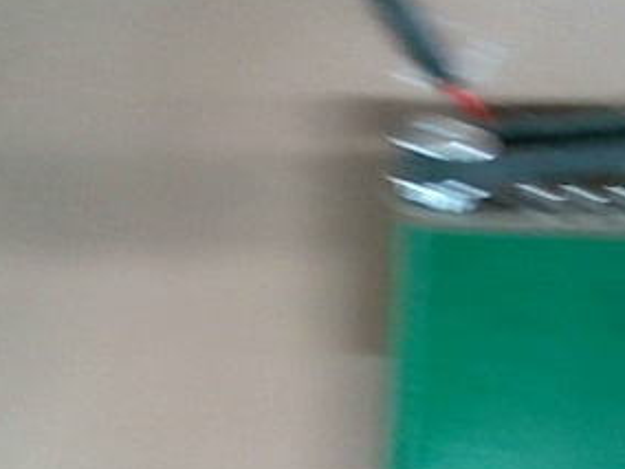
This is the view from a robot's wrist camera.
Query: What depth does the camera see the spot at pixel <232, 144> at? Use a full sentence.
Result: The picture puts the spot at pixel <232, 144> at a depth of 32.9 cm.
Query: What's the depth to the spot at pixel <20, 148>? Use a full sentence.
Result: The depth at the spot at pixel <20, 148> is 33.2 cm.
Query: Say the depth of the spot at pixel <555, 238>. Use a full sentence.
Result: The camera is separated from the spot at pixel <555, 238> by 26.8 cm.
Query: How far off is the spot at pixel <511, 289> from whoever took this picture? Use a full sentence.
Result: Along the camera's viewing axis, the spot at pixel <511, 289> is 27.8 cm out.
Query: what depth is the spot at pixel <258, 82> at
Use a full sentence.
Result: The distance from the camera to the spot at pixel <258, 82> is 31.7 cm.
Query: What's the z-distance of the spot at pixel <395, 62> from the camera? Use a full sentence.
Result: The spot at pixel <395, 62> appears at a camera distance of 31.2 cm.
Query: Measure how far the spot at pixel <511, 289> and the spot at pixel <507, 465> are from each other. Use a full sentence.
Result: Going straight from the spot at pixel <511, 289> to the spot at pixel <507, 465> covers 7.7 cm.
